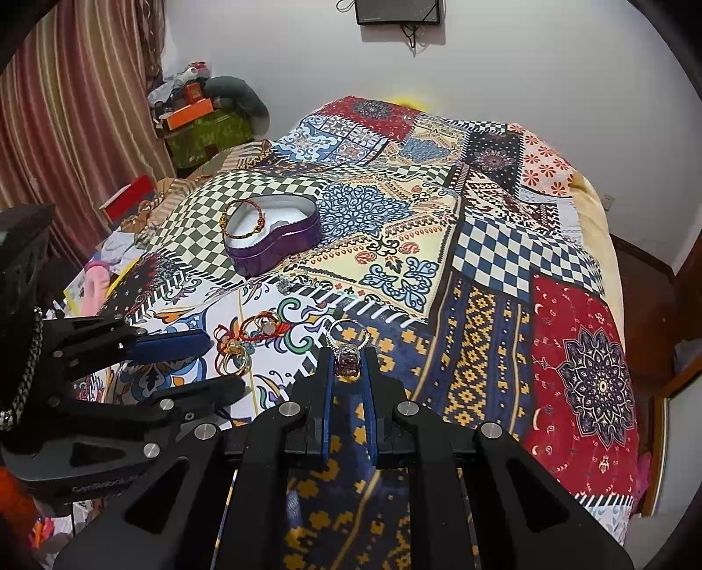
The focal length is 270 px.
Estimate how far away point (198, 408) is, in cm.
10.6
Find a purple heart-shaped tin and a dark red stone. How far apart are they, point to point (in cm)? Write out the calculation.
Purple heart-shaped tin: pixel (303, 234), depth ≈ 25.5 cm
Dark red stone: pixel (348, 360), depth ≈ 12.0 cm
Offset across the image ≈ 9.4 cm
Depth offset = 25.5 − 12.0 = 13.5 cm
Total distance = √(offset across the image² + depth offset²) = √(9.4² + 13.5²) = 16.5 cm
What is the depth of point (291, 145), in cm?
50.0
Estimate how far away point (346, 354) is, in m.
0.12
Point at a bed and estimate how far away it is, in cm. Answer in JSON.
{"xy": [504, 245], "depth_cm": 23.7}
